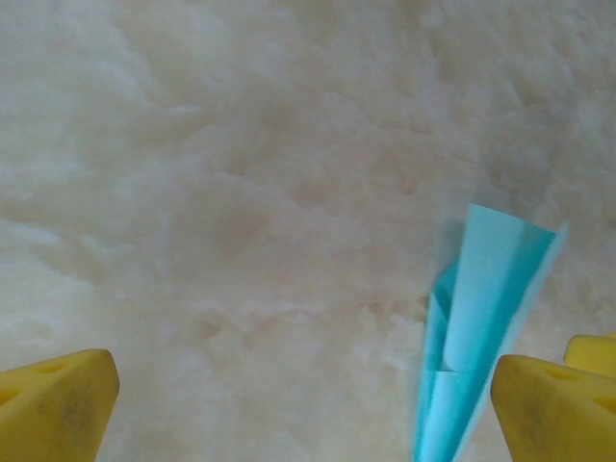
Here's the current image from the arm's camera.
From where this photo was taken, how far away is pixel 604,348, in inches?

6.1 inches

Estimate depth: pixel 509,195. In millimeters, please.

281 millimeters

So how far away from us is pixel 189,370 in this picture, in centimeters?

17.3 centimeters

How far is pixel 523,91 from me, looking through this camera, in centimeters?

30.5 centimeters

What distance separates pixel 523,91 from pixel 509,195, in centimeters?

9.3 centimeters

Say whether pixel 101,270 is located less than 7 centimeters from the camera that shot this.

no

